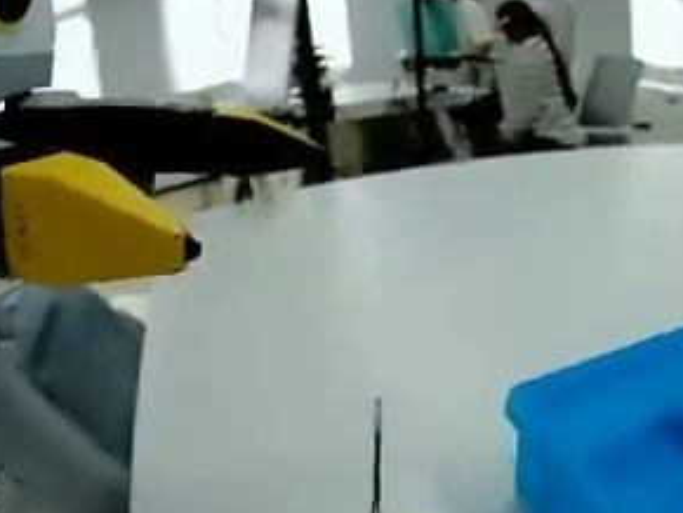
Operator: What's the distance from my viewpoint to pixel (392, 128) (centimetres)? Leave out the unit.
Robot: 270.4
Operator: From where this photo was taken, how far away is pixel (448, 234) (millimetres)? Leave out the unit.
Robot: 475
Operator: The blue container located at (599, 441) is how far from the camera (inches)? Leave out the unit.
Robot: 7.5
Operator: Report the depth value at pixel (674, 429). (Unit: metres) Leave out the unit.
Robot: 0.191
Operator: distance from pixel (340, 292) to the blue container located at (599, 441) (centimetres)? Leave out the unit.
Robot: 23.6
